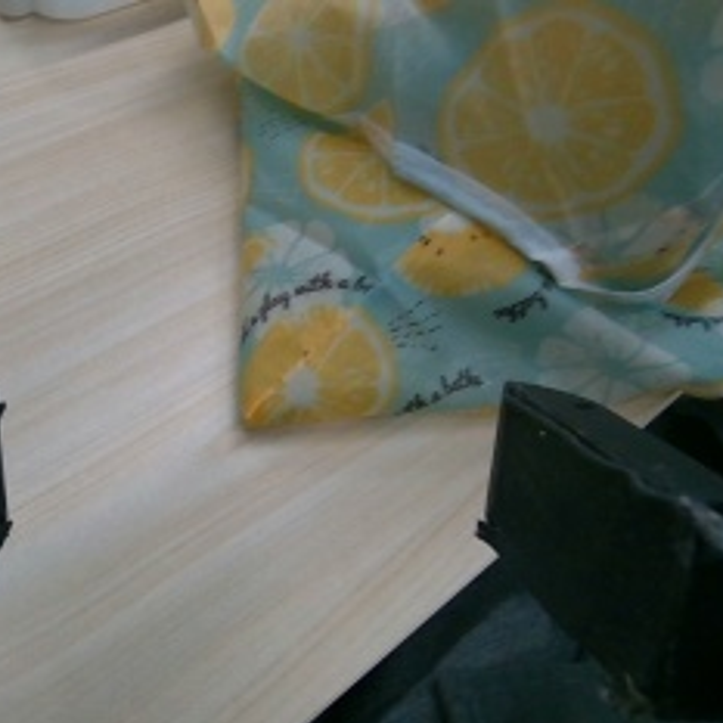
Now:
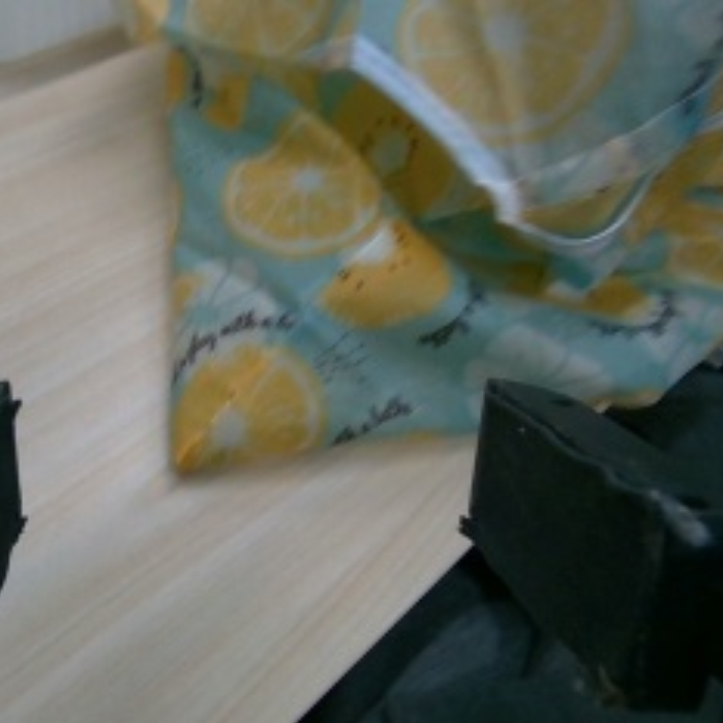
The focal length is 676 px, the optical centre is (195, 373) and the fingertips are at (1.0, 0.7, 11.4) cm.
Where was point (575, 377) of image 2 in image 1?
[651, 363]
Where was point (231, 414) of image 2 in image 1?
[303, 372]
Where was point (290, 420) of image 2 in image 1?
[362, 382]
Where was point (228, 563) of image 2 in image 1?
[294, 519]
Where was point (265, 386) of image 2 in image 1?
[339, 346]
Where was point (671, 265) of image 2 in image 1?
out of view
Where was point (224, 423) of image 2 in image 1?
[297, 381]
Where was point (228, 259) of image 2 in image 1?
[302, 221]
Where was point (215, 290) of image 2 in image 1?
[289, 251]
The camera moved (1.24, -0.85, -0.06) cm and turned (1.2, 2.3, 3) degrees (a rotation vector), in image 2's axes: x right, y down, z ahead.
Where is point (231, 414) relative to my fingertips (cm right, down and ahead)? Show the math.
In image 1: (303, 372)
Lens distortion: small
With the camera's turn undone = (303, 372) rotated by (-1.2, -2.3, -3) degrees = (276, 381)
Shift in x = 276 - 231 = 45 px
Pixels from centre = 276 - 195 = 81 px
Depth = (focal length × move right - pixels from centre × move ahead) / shift = (676 × 1.24 - 81 × (-0.06)) / 45 = (838.24 - (-4.86)) / 45 = 843.1 / 45 = 18.7 cm
Right of the camera = (x - centre x) × depth / focal length = (231 - 195) × 18.7 / 676 = 1.0 cm
Down from the camera = (y - centre y) × depth / focal length = (414 - 373) × 18.7 / 676 = 1.1 cm
From the fingertips = (right, down, depth) - fingertips = (1.0, 1.1, 18.7) - (1.0, 0.7, 11.4) = (0.0, 0.4, 7.3) cm
Between the fingers? no
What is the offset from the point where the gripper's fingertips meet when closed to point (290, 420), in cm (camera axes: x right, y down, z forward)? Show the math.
In image 1: (362, 382)
Lens distortion: small
With the camera's turn undone = (362, 382) rotated by (-1.2, -2.3, -3) degrees = (334, 388)
Shift in x = 334 - 290 = 44 px
Pixels from centre = 334 - 195 = 139 px
Depth = (focal length × move right - pixels from centre × move ahead) / shift = (676 × 1.24 - 139 × (-0.06)) / 44 = (838.24 - (-8.34)) / 44 = 846.58 / 44 = 19.2 cm
Right of the camera = (x - centre x) × depth / focal length = (290 - 195) × 19.2 / 676 = 2.7 cm
Down from the camera = (y - centre y) × depth / focal length = (420 - 373) × 19.2 / 676 = 1.3 cm
From the fingertips = (right, down, depth) - fingertips = (2.7, 1.3, 19.2) - (1.0, 0.7, 11.4) = (1.7, 0.6, 7.8) cm
Between the fingers? no
